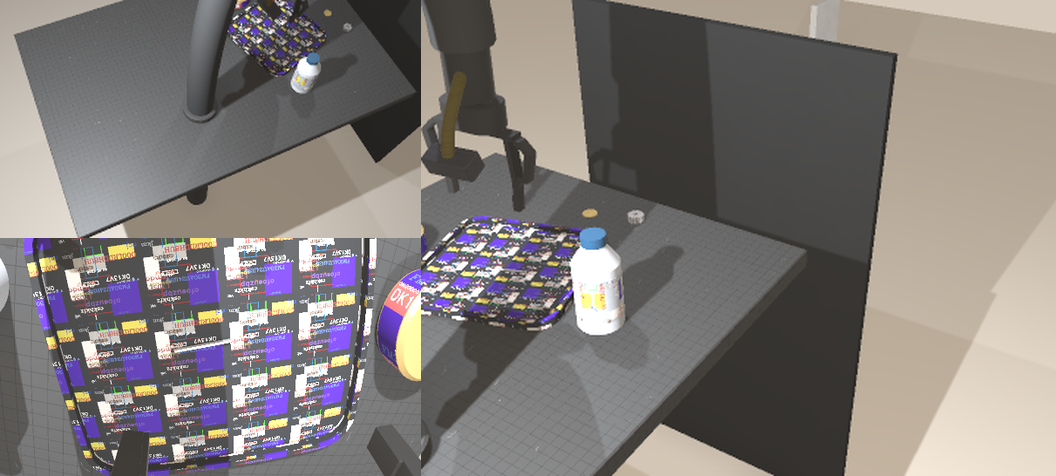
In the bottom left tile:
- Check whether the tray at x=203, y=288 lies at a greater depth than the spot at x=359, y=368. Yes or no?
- No
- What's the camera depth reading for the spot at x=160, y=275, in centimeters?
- 20.2 cm
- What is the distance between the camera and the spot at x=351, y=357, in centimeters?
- 25.4 cm
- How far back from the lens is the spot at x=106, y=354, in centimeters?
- 22.1 cm
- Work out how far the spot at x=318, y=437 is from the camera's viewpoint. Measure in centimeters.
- 28.9 cm
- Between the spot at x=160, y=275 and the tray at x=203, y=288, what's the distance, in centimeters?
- 2.8 cm
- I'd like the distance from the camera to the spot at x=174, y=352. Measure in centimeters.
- 22.5 cm
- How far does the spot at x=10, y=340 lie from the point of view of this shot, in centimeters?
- 20.8 cm
